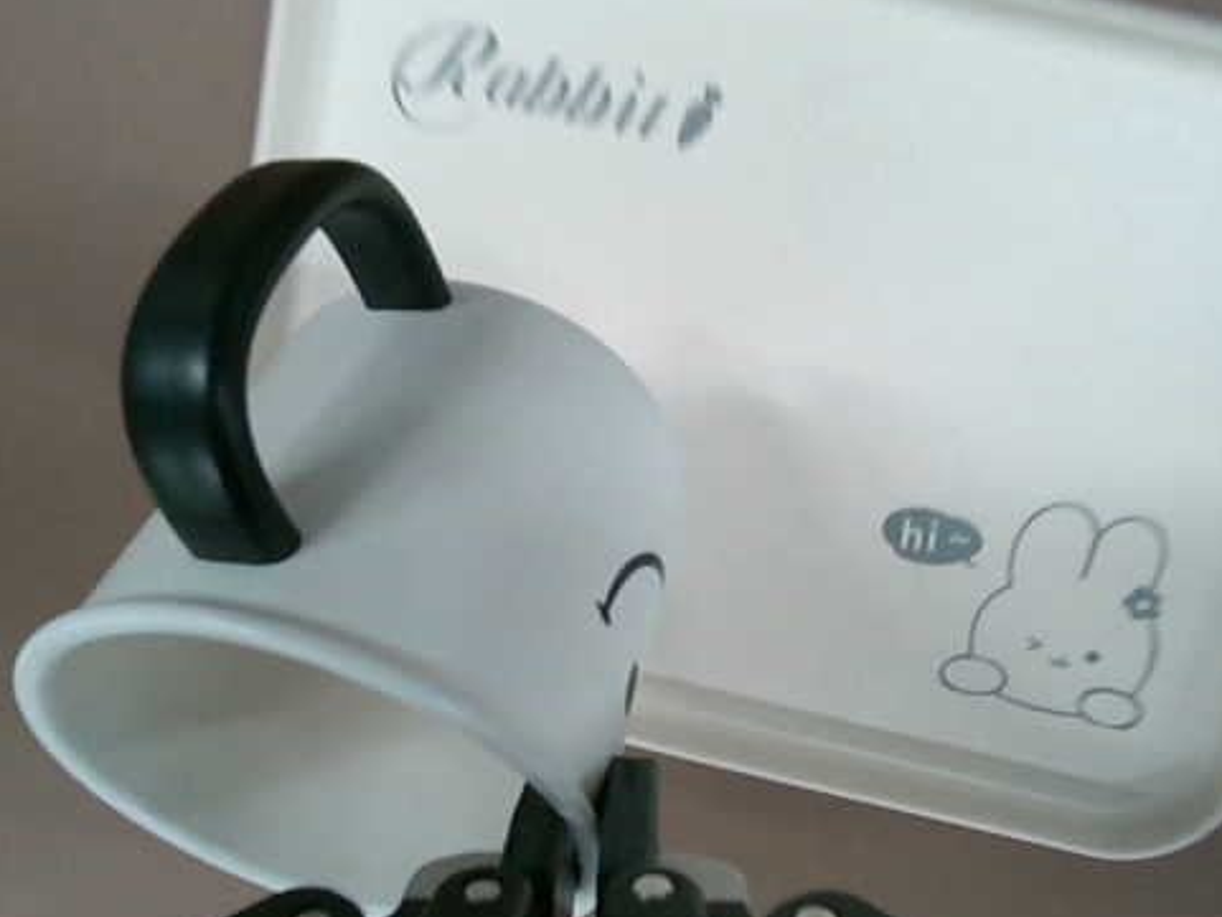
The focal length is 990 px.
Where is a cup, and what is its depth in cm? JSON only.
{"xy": [377, 621], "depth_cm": 12.8}
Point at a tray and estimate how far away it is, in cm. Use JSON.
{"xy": [1032, 301], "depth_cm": 25.9}
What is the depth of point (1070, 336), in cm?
26.1
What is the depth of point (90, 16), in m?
0.268
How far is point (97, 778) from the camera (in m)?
0.162
